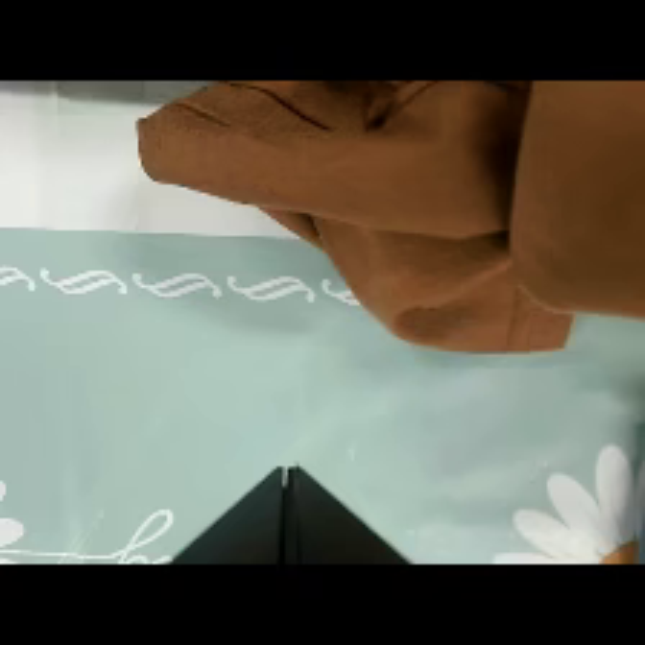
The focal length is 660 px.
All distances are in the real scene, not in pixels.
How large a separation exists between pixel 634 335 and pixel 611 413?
0.108 ft

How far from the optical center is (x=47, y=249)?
0.262 m

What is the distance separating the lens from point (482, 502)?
0.924ft

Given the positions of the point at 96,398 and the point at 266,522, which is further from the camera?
the point at 96,398

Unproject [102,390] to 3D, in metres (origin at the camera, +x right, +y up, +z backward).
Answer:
(-0.075, -0.013, -0.277)

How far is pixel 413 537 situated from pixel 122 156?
0.650ft

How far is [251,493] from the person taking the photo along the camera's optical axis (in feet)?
0.561

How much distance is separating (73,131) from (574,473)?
24.4 centimetres

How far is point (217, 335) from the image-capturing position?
0.269 metres

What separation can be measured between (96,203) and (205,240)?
0.045m

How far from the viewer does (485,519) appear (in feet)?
0.931

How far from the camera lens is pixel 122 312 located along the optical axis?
0.267m

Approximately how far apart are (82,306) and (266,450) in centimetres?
9.7

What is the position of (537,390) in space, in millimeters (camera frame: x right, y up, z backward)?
(105, -13, -271)

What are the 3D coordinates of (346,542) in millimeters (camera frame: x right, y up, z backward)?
(14, -39, -140)

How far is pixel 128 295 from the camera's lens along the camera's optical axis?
0.265 metres

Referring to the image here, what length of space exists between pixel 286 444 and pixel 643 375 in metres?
0.148

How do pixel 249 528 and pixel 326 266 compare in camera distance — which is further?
pixel 326 266

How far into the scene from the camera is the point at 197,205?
25.7cm

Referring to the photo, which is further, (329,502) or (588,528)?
(588,528)

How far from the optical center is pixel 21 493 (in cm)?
29.1
